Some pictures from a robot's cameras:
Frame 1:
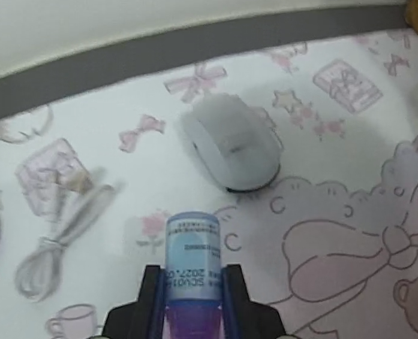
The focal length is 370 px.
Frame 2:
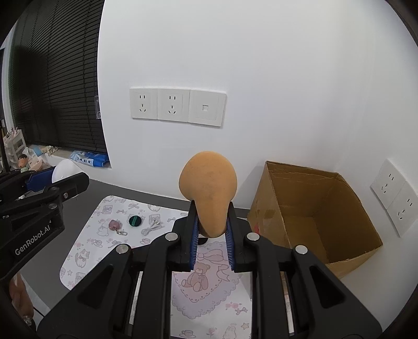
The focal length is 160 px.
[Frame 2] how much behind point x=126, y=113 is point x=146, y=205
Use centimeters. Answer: By about 11.7 cm.
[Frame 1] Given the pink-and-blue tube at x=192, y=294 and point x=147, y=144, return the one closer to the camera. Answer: The pink-and-blue tube at x=192, y=294 is closer.
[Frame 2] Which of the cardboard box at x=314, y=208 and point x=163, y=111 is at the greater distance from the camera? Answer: The cardboard box at x=314, y=208 is more distant.
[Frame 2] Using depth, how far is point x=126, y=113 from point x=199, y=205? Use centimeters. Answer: It's about 41.9 cm.
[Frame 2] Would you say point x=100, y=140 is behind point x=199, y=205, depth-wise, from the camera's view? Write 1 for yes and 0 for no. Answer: 1
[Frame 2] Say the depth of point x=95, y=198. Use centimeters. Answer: 50.1 cm, roughly.
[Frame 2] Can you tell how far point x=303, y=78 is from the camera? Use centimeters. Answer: Approximately 29.9 cm.
